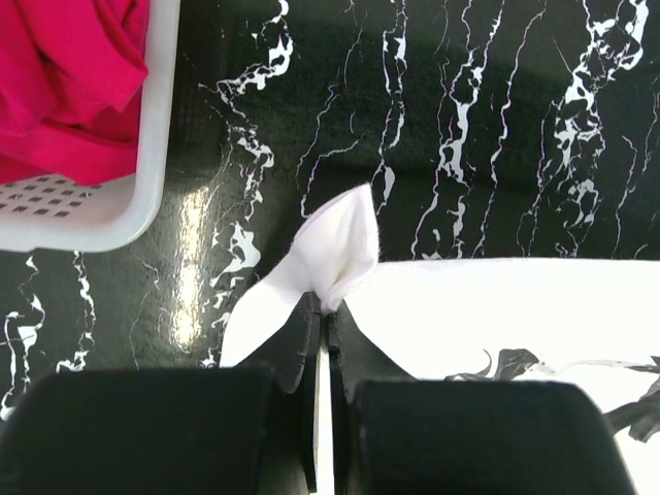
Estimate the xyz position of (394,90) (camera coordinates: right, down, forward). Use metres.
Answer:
(0.049, -0.125, 0.310)

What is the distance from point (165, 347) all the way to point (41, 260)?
11.7cm

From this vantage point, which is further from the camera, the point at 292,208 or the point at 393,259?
the point at 393,259

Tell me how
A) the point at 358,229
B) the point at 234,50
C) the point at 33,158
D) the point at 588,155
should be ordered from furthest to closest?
1. the point at 588,155
2. the point at 234,50
3. the point at 33,158
4. the point at 358,229

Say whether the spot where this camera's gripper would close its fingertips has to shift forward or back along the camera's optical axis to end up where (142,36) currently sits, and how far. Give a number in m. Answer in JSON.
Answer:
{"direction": "forward", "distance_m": 0.032}

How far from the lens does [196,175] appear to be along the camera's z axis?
30.8 cm

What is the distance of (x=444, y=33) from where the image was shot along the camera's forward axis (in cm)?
30.4

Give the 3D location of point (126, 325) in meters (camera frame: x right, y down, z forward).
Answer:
(-0.171, 0.062, 0.333)

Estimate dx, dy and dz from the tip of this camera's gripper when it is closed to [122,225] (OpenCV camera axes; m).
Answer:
(-0.107, -0.033, 0.059)

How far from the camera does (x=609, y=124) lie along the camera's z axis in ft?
1.124

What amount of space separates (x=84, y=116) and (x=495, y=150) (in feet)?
0.967

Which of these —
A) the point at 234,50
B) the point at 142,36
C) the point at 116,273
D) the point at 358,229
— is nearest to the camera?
the point at 358,229

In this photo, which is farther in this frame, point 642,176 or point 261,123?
point 642,176

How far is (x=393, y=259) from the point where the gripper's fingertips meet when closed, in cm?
20.8

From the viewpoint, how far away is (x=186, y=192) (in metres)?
0.310

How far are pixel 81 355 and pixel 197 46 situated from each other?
26.4cm

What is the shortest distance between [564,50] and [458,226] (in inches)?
6.41

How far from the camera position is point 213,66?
0.947ft

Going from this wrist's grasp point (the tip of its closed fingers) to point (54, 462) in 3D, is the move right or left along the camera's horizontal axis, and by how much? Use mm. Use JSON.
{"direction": "left", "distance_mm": 19}

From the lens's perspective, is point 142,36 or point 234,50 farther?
point 234,50

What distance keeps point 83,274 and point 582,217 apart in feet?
1.415

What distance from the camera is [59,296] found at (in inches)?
12.54

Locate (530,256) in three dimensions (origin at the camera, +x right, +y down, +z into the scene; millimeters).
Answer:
(182, 5, 367)

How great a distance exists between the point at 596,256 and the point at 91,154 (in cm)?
41.8

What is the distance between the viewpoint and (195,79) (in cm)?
28.9

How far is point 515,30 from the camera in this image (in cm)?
31.1

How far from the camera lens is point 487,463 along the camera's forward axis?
0.030 m
